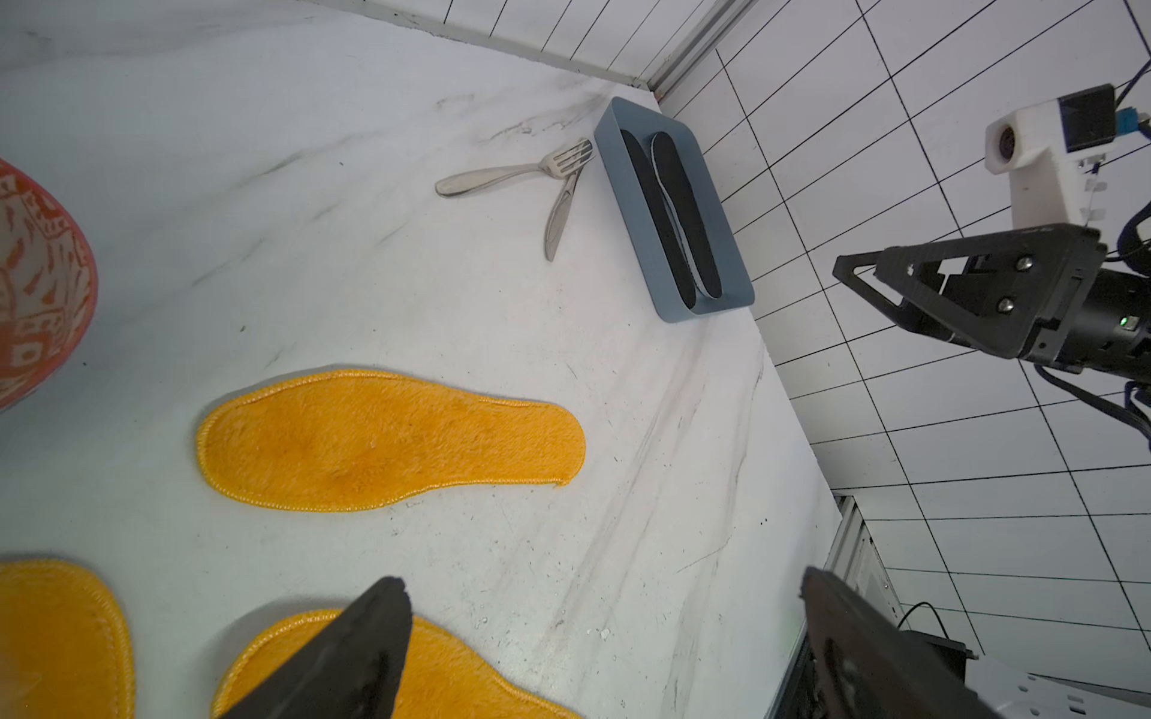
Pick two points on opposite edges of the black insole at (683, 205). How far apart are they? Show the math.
True size: about 22.3 cm
Edge pixels: (655, 134), (719, 296)
Size in the image = sqrt((719 - 655)^2 + (296 - 134)^2) = 174 px
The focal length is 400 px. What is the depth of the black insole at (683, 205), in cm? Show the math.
Distance = focal length * true size / size in the image = 400 * 22.3 / 174 = 51.3 cm
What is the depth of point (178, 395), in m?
0.20
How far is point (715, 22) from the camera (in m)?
0.59
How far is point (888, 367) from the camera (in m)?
0.58
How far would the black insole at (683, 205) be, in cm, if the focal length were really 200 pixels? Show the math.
Distance = focal length * true size / size in the image = 200 * 22.3 / 174 = 25.6 cm
